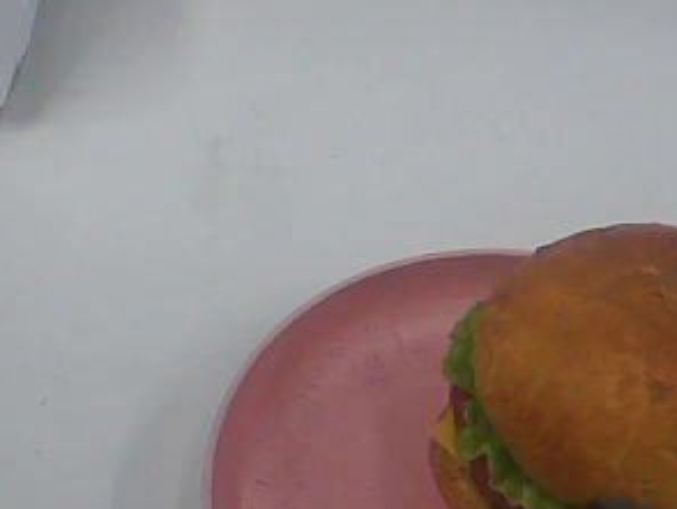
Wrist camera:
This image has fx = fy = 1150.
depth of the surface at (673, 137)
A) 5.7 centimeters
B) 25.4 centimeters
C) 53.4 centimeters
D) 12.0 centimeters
C) 53.4 centimeters
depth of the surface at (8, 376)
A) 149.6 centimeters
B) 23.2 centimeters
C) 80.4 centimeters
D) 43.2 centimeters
D) 43.2 centimeters
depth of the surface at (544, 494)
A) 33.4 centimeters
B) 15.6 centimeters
A) 33.4 centimeters
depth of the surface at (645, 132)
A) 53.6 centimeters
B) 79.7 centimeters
A) 53.6 centimeters
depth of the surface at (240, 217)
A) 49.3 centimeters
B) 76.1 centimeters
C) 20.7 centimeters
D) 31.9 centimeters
A) 49.3 centimeters
